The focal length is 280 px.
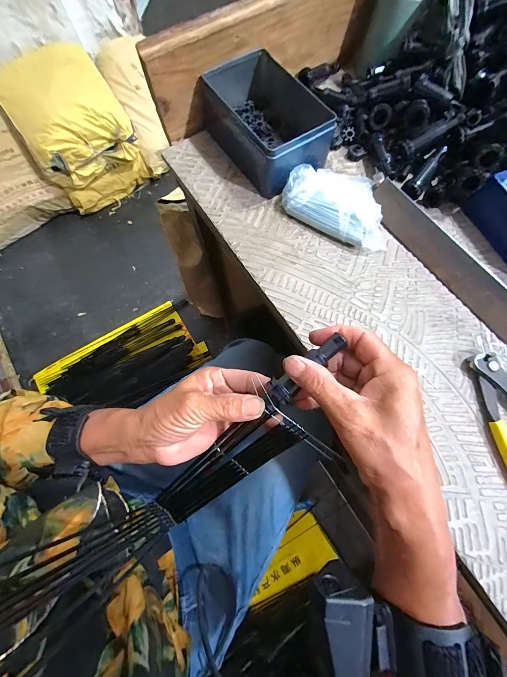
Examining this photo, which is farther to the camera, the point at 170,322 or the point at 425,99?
the point at 170,322

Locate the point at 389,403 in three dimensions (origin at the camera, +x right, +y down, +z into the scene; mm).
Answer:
(83, 39, 173)

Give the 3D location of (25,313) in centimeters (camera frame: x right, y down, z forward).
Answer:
(-91.1, -10.1, 112.9)

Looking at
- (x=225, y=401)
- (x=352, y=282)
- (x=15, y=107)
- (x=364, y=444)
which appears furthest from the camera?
(x=15, y=107)

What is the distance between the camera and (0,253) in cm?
118.8

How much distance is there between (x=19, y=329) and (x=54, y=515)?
1.22 meters

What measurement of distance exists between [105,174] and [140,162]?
0.515 ft

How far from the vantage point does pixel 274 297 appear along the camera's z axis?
12.25 inches

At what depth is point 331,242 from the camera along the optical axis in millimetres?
334

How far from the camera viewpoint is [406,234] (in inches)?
12.99

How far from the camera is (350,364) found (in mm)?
219

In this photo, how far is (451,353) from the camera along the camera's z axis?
293 millimetres

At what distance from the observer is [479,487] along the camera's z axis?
256mm

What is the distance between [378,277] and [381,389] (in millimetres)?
183

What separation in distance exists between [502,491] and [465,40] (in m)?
0.48

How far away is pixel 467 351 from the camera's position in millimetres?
293

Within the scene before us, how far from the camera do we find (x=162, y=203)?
50.9 cm

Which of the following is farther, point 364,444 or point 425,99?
point 425,99

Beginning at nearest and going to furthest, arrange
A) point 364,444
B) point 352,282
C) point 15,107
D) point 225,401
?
1. point 364,444
2. point 225,401
3. point 352,282
4. point 15,107

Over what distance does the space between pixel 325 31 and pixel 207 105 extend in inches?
7.51

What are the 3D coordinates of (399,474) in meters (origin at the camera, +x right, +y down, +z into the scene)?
(0.084, 0.078, 0.162)

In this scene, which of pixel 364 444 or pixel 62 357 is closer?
pixel 364 444

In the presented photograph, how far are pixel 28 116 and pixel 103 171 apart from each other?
27.9 cm
